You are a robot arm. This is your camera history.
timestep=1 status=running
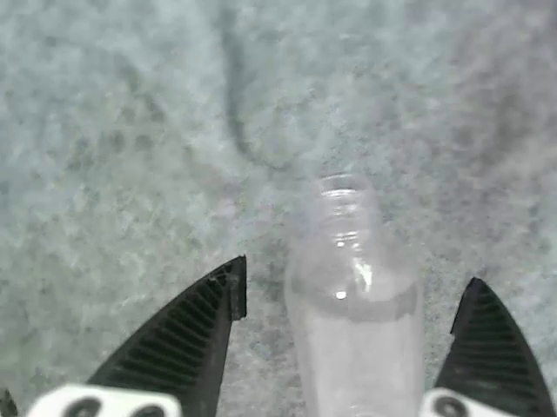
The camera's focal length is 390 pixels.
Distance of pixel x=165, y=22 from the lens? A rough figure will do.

11 cm

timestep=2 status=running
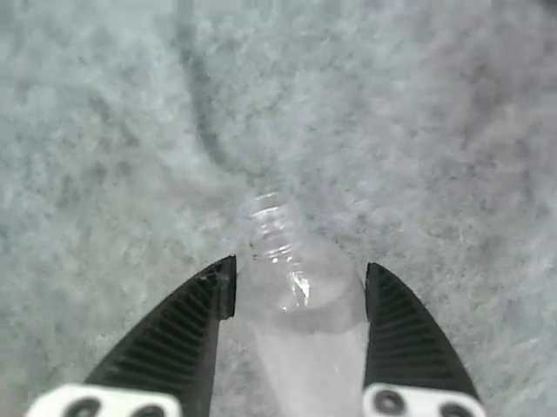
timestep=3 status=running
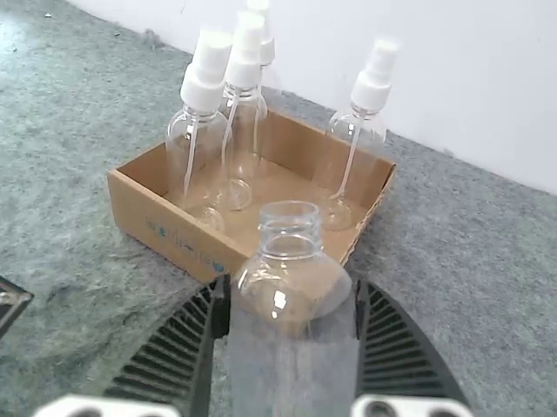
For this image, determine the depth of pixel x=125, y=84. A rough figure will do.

43 cm

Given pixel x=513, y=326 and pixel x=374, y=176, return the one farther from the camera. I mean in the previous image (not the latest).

pixel x=513, y=326

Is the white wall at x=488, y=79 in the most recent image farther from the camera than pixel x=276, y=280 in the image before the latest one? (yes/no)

yes

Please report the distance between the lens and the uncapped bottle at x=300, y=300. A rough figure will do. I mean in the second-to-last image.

14 cm

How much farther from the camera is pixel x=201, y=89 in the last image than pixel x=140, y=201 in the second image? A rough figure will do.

9 cm

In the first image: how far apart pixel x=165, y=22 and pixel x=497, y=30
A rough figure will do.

10 cm

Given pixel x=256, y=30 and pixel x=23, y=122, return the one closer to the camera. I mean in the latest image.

pixel x=256, y=30

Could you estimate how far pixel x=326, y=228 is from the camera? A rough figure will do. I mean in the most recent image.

32 cm

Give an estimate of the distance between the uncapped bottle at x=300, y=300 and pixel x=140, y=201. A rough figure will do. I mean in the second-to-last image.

6 cm

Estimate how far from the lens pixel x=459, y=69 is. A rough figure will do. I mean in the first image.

12 cm

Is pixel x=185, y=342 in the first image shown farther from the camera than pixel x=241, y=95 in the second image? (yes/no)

no

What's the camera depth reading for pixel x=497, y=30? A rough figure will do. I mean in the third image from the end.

12 cm

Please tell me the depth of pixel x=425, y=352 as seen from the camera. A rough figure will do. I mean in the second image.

9 cm

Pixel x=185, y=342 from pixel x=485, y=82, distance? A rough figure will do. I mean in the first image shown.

11 cm

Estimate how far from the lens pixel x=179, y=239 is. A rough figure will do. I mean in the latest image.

25 cm

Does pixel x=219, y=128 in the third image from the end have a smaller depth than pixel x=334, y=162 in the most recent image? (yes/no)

yes

